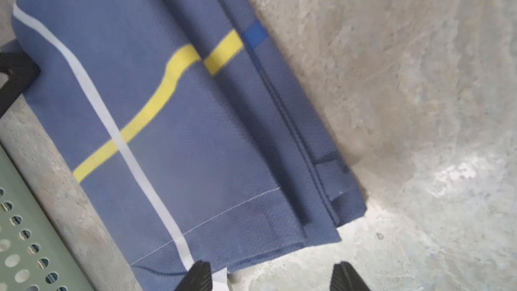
Euclidean distance, fingertips → the basket at column 5, row 286 (meters)? Roughly is fine.
0.27 m
